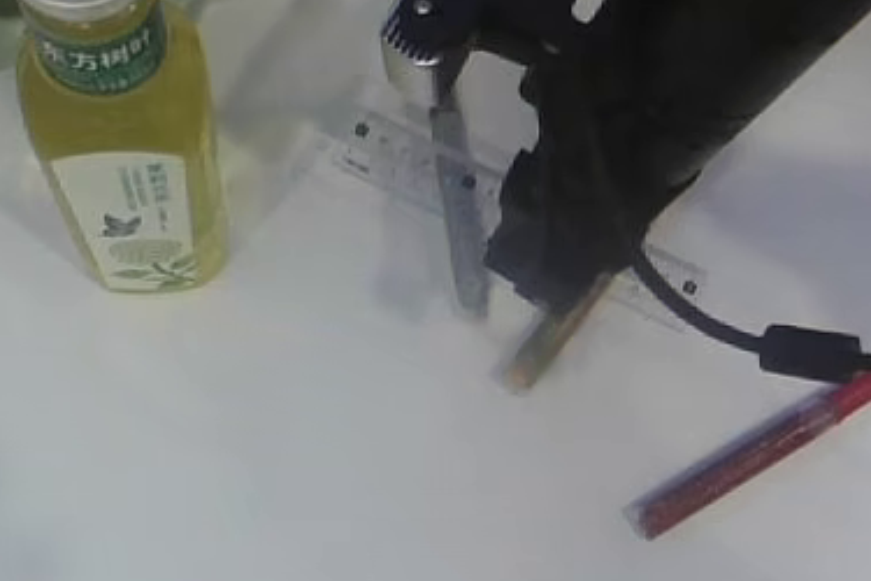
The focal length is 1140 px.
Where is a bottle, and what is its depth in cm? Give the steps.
Pixel: (114, 87)
Edge pixels: (19, 92), (205, 67)
Size in pixels = √((205 - 19)² + (92 - 67)²) = 188 px
True size ≈ 6.0 cm
Depth = focal length · true size / size in pixels = 1140 · 6.0 / 188 = 36.4 cm
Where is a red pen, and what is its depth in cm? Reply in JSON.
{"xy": [828, 407], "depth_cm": 48.4}
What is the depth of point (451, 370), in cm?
49.1
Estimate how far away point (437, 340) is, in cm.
49.5
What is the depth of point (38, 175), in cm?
50.7
